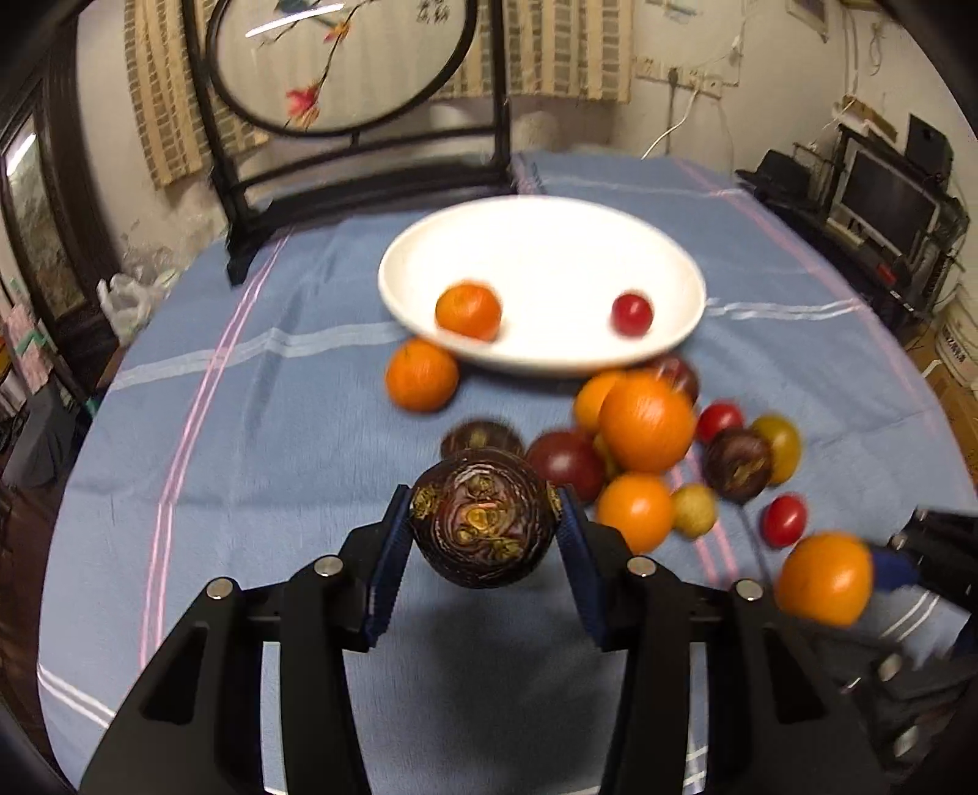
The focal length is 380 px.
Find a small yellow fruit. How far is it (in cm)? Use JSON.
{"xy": [694, 503], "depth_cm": 15.8}
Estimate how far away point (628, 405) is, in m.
0.15
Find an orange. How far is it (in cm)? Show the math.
Pixel: (422, 373)
Opposite edges: (389, 362), (453, 394)
Apparent span = √((453 − 389)² + (394 − 362)²) = 72 px
Actual span ≈ 4.2 cm
Distance = focal length × actual span ÷ apparent span = 380 × 4.2 ÷ 72 = 22.2 cm
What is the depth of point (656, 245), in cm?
30.2
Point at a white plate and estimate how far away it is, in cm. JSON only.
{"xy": [558, 260], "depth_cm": 32.1}
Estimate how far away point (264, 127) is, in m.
0.28
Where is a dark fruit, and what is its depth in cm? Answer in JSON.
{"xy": [483, 514], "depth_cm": 10.1}
